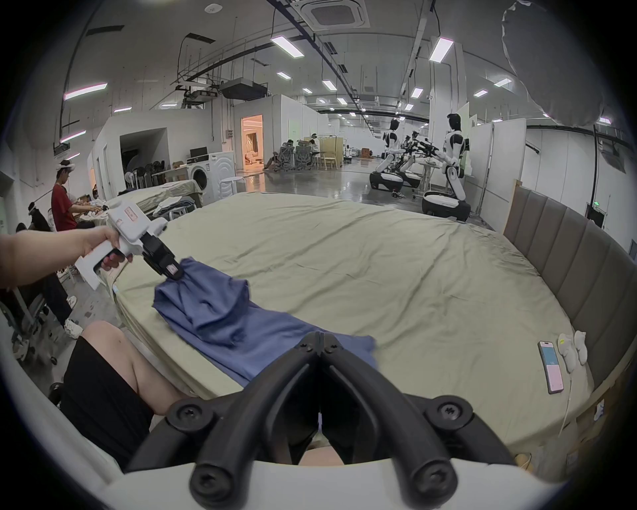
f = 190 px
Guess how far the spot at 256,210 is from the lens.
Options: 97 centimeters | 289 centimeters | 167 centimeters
97 centimeters
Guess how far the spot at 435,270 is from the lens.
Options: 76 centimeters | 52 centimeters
52 centimeters
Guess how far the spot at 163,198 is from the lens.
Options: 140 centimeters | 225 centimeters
140 centimeters
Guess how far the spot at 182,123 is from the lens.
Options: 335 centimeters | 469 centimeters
469 centimeters
